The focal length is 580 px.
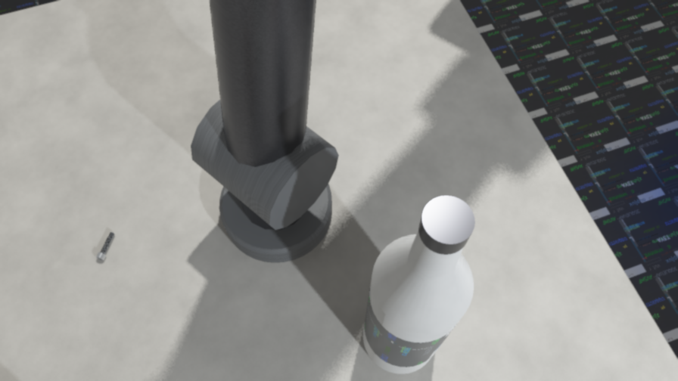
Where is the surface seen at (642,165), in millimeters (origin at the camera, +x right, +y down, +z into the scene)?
(915, -74, 1741)

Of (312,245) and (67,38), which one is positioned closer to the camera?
(312,245)

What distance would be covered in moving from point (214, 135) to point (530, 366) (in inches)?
15.21

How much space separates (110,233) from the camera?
642 mm

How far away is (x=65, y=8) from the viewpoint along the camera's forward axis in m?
0.80

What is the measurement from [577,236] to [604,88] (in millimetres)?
1413

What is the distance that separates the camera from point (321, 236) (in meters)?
0.63

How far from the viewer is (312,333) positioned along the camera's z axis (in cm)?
59.9

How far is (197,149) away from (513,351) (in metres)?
0.37

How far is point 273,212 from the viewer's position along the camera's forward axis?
19.88 inches

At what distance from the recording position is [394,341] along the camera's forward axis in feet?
1.52

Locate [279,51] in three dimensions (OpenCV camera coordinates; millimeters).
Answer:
(-40, -94, 389)

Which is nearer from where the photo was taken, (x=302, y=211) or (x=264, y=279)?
(x=302, y=211)

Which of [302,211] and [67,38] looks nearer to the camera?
[302,211]

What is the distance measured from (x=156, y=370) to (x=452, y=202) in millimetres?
394

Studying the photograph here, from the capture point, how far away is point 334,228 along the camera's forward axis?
65.1cm

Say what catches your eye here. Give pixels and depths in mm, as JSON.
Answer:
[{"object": "bottle", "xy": [420, 289], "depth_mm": 386}, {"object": "bolt", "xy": [105, 247], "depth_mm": 634}]

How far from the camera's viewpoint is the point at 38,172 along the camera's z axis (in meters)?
0.68
